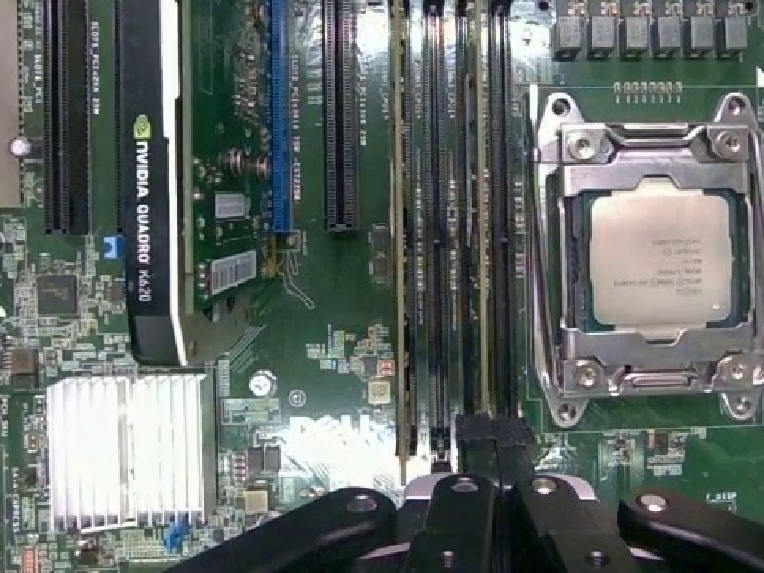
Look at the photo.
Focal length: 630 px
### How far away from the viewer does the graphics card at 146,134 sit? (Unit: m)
0.122

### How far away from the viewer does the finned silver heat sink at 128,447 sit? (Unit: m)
0.179

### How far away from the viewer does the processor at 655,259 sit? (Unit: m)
0.189

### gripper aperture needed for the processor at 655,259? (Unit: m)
0.044

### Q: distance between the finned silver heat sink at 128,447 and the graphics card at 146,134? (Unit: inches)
4.2

